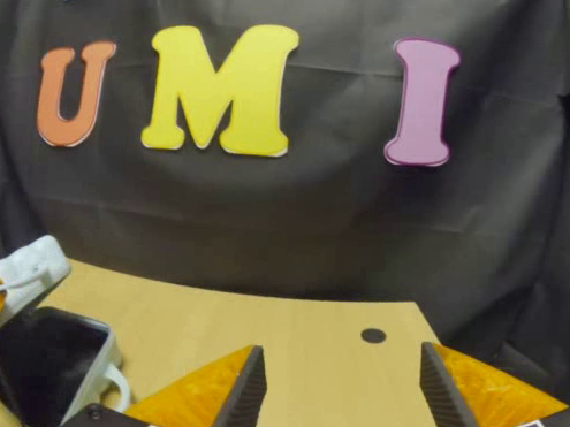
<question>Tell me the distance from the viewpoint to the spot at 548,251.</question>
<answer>32.8 inches</answer>
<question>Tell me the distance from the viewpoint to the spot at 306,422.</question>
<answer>18.5 inches</answer>
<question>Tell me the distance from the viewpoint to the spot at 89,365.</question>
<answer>19.9 inches</answer>
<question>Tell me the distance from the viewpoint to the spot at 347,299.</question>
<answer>34.5 inches</answer>
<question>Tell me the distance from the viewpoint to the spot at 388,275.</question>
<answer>33.4 inches</answer>
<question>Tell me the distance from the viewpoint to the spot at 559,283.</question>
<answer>31.1 inches</answer>
